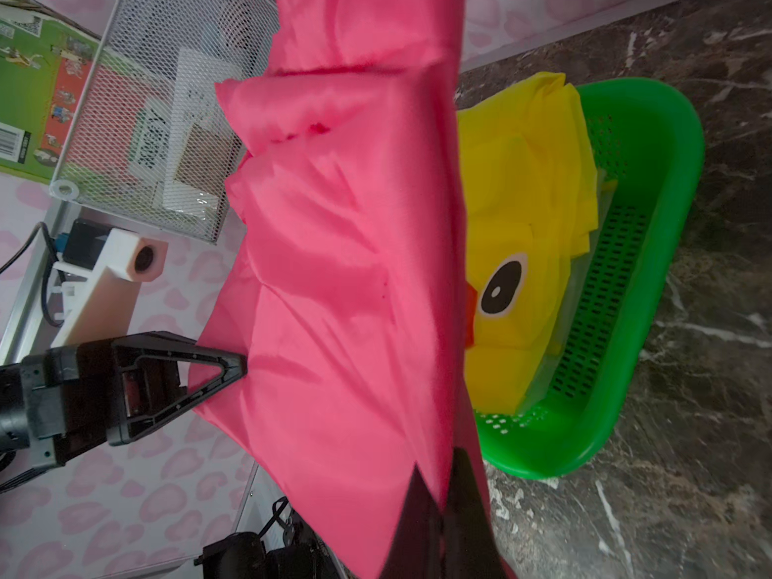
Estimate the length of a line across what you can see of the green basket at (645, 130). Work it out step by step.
Physical size ~ 25.6 cm
Edges: (530, 478), (655, 80)
Apparent size = sqrt((655 - 530)**2 + (478 - 80)**2) = 417 px
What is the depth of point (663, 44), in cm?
32.1
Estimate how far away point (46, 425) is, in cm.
18.8
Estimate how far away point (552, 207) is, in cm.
26.9
